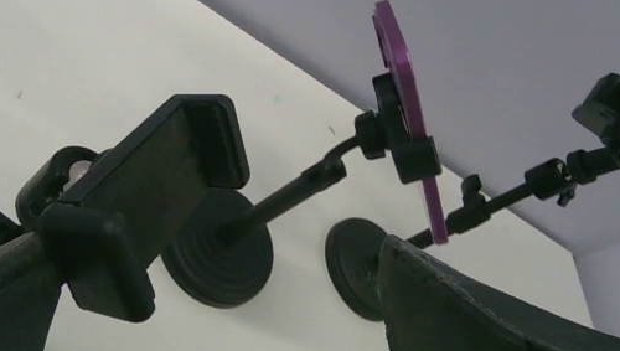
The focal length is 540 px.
- What's the 3D distance the point at <261, 94> to the point at <561, 313>, in mm?
- approx. 586 mm
- Give me the difference in range between the point at <562, 227> and the point at <587, 81>, the first being farther. Use mm.
- approx. 255 mm
- camera to the point at <261, 94> distance pls
Use mm.
- approx. 605 mm
- Give an estimate of the distance between the point at <429, 349> and the point at <562, 227>. Use mm.
- approx. 940 mm
- In this picture, how far from the camera is the point at <561, 313>, in mm?
- approx. 867 mm
- Less than 1500 mm between the lens and the point at <305, 112>?
- yes
- Please tell me the depth of the point at <187, 15> as seen from the camera. Use mm.
- approx. 581 mm
